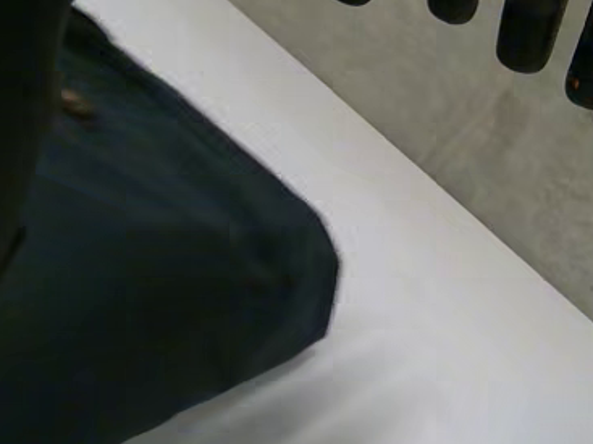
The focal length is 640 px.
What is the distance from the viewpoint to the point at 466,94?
67.8cm

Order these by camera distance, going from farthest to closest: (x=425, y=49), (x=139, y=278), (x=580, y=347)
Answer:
1. (x=425, y=49)
2. (x=580, y=347)
3. (x=139, y=278)

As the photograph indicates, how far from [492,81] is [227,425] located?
520mm

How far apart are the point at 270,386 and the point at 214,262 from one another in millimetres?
87

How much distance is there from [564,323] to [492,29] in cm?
30.8

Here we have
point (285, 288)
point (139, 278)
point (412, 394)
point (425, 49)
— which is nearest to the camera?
point (139, 278)

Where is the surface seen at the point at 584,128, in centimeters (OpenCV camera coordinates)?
(28.2, -9.2, 61.3)

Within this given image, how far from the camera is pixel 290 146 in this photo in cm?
54.3

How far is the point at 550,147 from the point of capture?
2.077 ft

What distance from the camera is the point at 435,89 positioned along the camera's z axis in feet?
2.285

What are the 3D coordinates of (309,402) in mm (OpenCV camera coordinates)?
(6, 84, 294)

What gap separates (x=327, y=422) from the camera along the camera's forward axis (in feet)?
0.946

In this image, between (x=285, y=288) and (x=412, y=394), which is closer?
(x=285, y=288)

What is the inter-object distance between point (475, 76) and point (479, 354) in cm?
35.4

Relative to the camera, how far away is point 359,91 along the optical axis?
749 millimetres

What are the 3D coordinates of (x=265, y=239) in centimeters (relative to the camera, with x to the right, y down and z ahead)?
(-1.2, 0.7, 25.9)

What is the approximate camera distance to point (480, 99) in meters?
0.669

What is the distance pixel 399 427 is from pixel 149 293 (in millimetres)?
167

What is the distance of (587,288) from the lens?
624 millimetres

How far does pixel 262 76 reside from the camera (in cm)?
65.7

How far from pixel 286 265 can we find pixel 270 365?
0.173 ft

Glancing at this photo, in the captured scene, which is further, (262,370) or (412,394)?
(412,394)

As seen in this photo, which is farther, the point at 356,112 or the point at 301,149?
the point at 356,112
